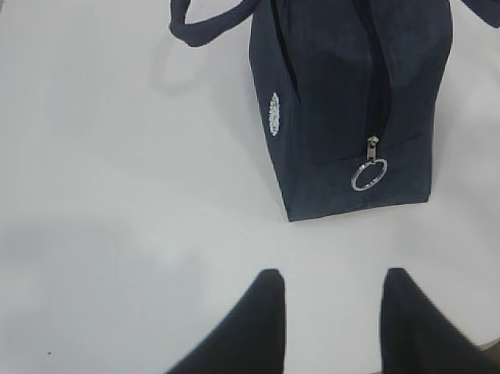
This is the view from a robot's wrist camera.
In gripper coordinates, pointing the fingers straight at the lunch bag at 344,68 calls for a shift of 1 centimeter right and 3 centimeters up.
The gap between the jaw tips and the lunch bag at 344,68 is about 20 centimeters.
